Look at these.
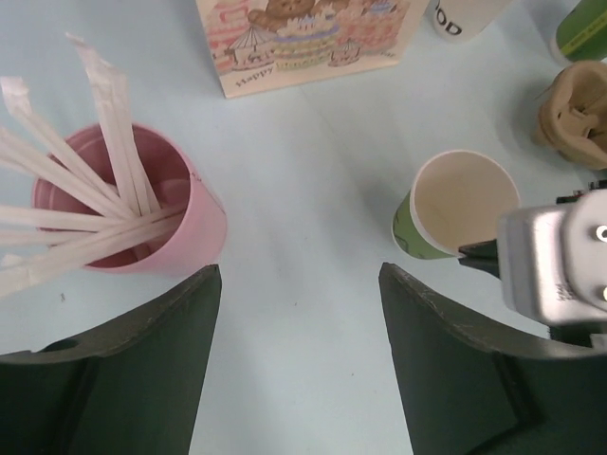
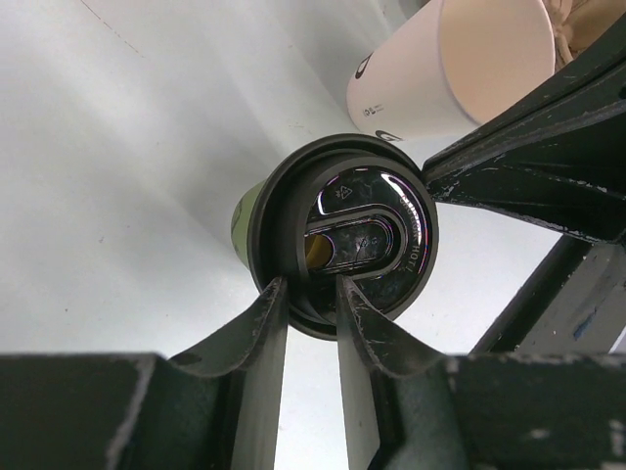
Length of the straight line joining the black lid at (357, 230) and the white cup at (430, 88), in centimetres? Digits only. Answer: 9.3
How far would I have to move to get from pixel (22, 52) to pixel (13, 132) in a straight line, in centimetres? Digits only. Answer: 4.3
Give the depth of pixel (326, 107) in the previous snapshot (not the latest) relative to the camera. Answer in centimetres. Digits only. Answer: 42.6
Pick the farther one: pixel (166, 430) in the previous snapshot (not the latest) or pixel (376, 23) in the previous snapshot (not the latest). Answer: pixel (376, 23) in the previous snapshot (not the latest)
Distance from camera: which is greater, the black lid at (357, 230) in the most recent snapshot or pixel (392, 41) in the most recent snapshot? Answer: pixel (392, 41) in the most recent snapshot
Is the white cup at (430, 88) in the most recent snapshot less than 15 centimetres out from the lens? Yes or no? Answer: no
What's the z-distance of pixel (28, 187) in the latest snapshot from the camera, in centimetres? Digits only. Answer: 20.5
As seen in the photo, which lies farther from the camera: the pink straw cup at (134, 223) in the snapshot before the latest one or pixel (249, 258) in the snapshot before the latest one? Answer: pixel (249, 258) in the snapshot before the latest one
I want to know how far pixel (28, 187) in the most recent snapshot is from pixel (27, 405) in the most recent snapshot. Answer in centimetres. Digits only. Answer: 22.2
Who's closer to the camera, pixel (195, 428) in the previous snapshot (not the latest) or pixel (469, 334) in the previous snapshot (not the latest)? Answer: pixel (469, 334) in the previous snapshot (not the latest)
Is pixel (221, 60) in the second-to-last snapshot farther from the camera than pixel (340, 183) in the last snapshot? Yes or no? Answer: yes
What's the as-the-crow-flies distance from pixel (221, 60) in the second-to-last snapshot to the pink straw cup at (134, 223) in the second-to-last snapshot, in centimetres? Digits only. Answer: 17.8
